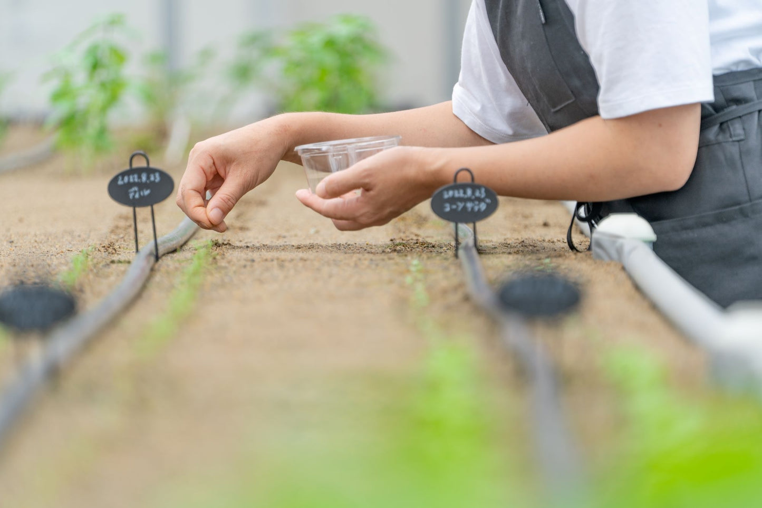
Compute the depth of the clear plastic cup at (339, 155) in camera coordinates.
Somewhere near 1070 millimetres.
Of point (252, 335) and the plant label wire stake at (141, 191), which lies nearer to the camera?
Point (252, 335) is nearer.
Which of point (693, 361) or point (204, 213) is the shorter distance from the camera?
That would be point (693, 361).
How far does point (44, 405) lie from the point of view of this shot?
It's roughly 733 millimetres from the lens.
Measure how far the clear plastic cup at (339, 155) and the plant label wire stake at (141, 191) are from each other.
Somewhere around 183 millimetres.
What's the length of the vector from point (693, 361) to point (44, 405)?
approx 415 millimetres
